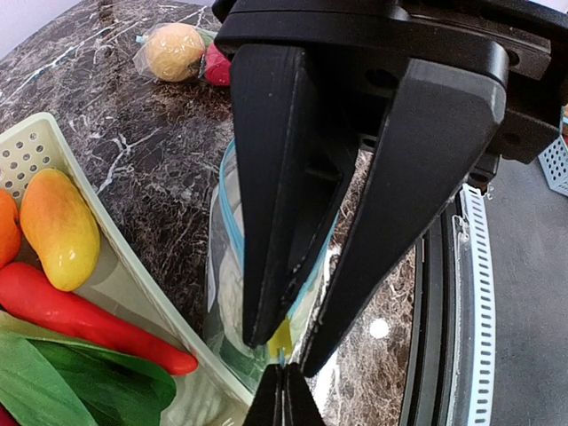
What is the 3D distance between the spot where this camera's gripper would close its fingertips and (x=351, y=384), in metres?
0.172

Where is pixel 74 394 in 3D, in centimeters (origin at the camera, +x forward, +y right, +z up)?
(11.9, -11.0, -9.8)

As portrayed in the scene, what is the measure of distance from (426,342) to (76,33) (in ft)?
2.243

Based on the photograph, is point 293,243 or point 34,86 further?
point 34,86

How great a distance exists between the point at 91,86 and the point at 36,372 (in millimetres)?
353

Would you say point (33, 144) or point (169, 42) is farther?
point (169, 42)

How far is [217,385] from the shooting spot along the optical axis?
206 mm

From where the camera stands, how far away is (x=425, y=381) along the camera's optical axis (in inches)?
9.27

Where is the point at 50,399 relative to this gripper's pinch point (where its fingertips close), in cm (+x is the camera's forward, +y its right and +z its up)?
(2.3, -12.9, -5.0)

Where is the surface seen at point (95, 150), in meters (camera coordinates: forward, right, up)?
(0.285, -0.196, 0.069)

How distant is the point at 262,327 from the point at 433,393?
0.850 feet

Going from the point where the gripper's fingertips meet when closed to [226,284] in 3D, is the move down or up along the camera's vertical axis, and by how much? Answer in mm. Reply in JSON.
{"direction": "up", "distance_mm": 22}

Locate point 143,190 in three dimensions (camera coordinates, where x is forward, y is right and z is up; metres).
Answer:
(0.275, -0.128, 0.023)

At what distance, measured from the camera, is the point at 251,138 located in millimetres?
67

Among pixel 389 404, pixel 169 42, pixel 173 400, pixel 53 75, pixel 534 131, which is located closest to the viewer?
pixel 534 131

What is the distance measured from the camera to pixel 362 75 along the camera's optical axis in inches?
2.42

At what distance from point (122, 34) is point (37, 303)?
0.444 m

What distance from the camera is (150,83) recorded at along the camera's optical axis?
13.86 inches

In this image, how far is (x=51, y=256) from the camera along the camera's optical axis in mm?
175

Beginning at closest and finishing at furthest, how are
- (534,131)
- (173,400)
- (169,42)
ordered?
(534,131)
(173,400)
(169,42)

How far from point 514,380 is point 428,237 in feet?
0.702

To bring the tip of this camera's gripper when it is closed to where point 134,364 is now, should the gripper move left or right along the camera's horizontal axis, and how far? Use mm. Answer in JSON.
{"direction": "left", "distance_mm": 95}

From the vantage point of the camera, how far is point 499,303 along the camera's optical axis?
0.293 m

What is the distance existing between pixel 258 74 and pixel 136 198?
24.4cm

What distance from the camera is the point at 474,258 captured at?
1.040ft

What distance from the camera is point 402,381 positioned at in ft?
0.764
